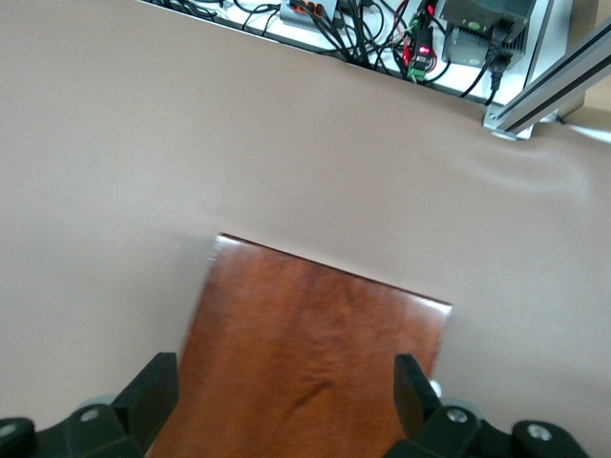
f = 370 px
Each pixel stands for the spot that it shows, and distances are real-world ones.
how far apart pixel 451,359 and pixel 434,263
Roughly is fine.
Roughly 0.15 meters.
Pixel 451,359 and pixel 416,429: which is further from the camera?
The farther one is pixel 451,359.
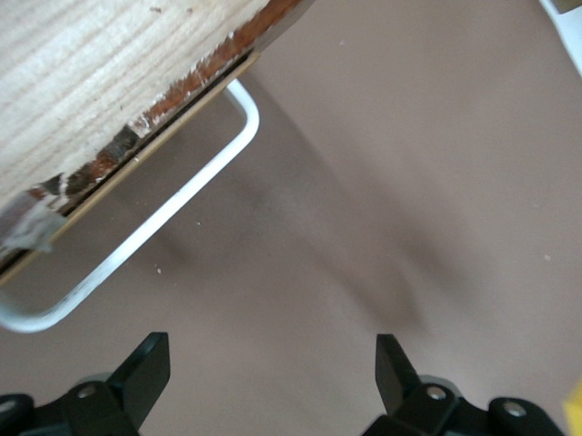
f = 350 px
how far apart pixel 339,130 and pixel 153,37
Roughly is fine.
Roughly 0.21 meters.
Pixel 509,382 and pixel 248,221: which is further from the camera?
The farther one is pixel 509,382.
